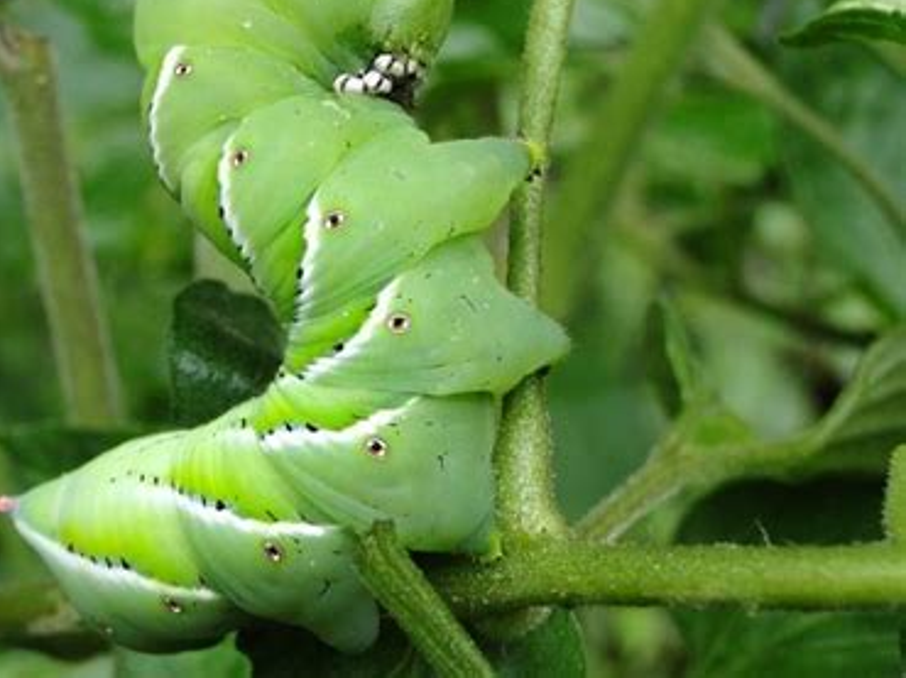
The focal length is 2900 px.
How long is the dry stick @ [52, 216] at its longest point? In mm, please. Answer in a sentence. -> End to end, the dry stick @ [52, 216] spans about 32 mm.
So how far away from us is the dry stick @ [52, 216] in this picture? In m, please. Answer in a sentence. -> The dry stick @ [52, 216] sits 0.227 m from the camera.
